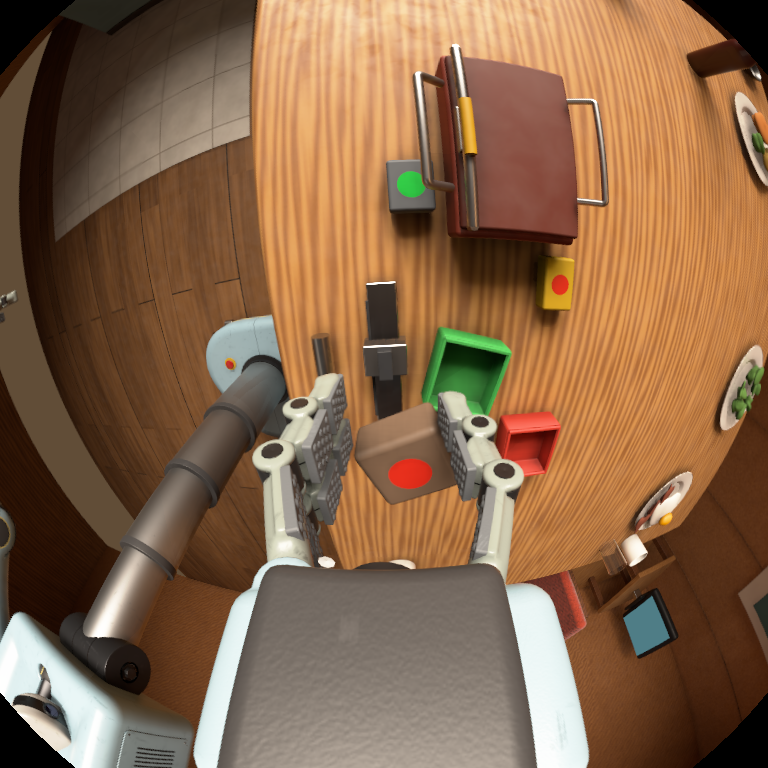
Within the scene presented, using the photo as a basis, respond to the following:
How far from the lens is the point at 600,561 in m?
1.89

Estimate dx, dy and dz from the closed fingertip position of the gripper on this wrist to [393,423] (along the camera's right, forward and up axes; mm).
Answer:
(1, 17, -5)

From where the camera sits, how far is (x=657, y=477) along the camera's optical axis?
512mm

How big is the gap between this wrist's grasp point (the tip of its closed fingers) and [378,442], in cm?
1.7

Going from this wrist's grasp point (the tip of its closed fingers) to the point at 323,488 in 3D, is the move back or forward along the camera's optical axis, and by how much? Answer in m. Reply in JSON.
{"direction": "back", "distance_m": 0.034}

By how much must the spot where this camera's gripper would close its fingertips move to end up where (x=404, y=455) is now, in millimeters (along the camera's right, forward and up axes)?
(6, 6, -20)

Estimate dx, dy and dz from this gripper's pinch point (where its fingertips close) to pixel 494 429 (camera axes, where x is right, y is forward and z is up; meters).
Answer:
(0.041, -0.029, -0.002)

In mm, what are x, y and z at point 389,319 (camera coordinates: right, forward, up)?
(7, 349, 77)

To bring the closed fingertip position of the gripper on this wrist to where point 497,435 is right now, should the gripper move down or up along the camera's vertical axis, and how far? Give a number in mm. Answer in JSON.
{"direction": "down", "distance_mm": 63}

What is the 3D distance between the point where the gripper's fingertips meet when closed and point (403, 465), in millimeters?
28

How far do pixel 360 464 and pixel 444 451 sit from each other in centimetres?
4.5

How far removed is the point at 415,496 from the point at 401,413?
0.05 m

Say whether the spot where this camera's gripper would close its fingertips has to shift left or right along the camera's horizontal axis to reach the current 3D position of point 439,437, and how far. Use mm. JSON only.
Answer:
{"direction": "right", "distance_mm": 24}

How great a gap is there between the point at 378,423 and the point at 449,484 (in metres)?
0.05

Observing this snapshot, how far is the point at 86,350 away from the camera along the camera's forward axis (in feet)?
3.99

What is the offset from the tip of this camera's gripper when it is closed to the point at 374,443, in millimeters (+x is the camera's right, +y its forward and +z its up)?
(-9, 9, -14)

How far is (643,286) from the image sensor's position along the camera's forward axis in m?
0.32

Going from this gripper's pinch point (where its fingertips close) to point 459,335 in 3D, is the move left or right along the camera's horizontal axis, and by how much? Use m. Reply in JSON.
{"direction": "right", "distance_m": 0.085}

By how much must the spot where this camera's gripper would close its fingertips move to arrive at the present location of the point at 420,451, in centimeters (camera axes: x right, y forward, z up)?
(1.4, 0.4, -1.8)

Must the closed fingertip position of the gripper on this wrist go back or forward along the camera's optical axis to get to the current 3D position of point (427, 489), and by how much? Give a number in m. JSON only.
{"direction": "forward", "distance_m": 0.019}
